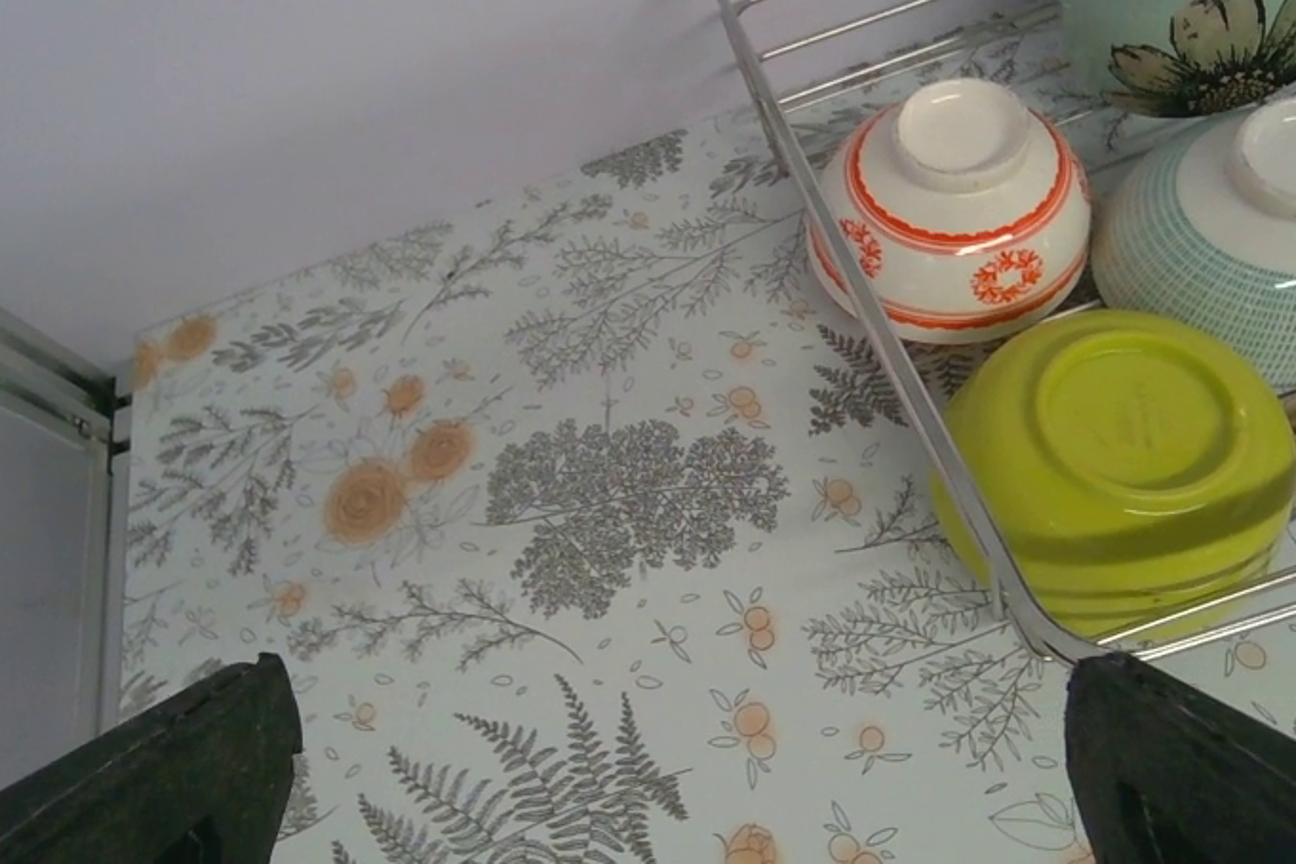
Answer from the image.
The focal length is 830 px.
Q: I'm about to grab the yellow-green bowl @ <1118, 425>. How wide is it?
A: The yellow-green bowl @ <1118, 425>: about 0.090 m.
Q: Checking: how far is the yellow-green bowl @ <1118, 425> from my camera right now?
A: The depth is 0.248 m.
